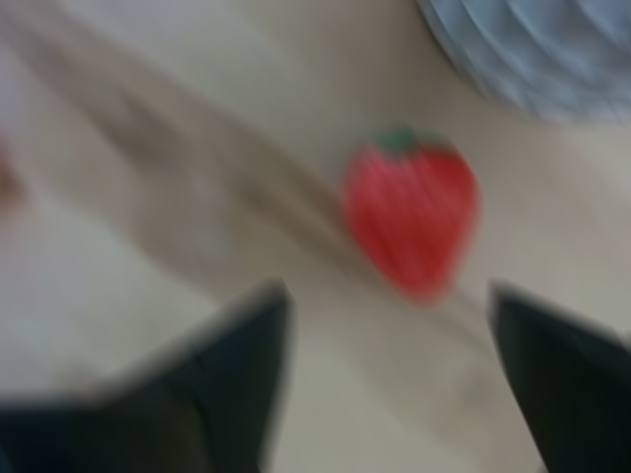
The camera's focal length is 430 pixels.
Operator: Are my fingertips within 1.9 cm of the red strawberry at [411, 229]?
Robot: Nope
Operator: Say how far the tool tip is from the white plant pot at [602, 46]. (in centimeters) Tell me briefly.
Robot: Roughly 7.8 cm.
